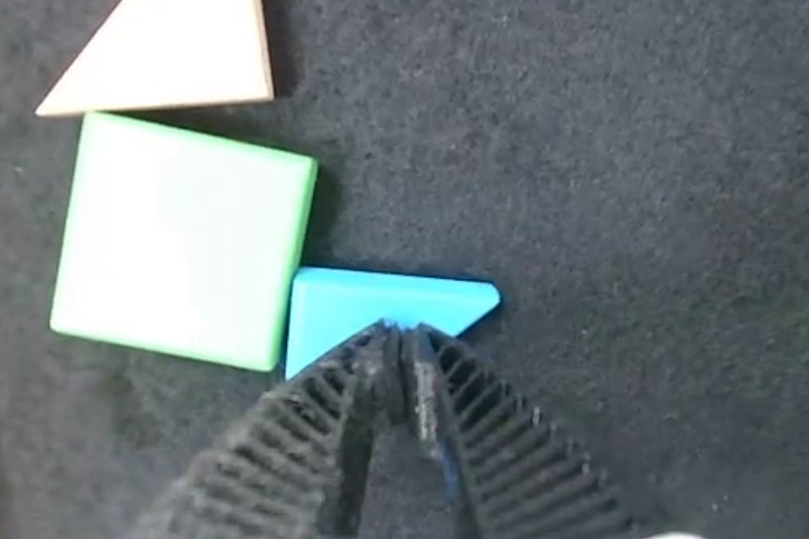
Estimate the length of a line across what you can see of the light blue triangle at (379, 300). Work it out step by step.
Real size ≈ 3.2 cm
Edge pixels: (286, 324), (467, 279)
Apparent size = √((467 − 286)² + (324 − 279)²) = 187 px
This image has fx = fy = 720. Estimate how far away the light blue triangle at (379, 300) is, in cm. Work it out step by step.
Depth = focal length × real size / apparent size = 720 × 3.2 / 187 = 12.3 cm
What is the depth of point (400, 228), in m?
0.130
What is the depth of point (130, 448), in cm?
13.2
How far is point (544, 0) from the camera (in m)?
0.127
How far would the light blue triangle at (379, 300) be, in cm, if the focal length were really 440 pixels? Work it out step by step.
Depth = focal length × real size / apparent size = 440 × 3.2 / 187 = 7.5 cm
